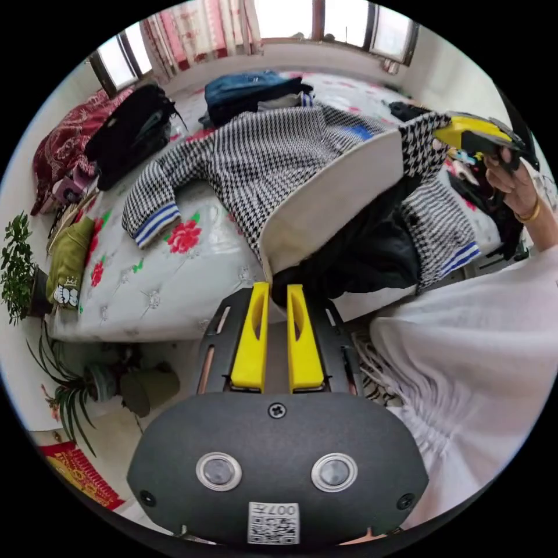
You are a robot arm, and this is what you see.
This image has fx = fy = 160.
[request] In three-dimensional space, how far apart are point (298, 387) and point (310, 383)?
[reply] 0.5 cm
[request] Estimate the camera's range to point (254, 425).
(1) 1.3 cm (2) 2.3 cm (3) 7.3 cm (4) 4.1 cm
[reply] 4
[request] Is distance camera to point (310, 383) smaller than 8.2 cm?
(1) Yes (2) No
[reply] 1
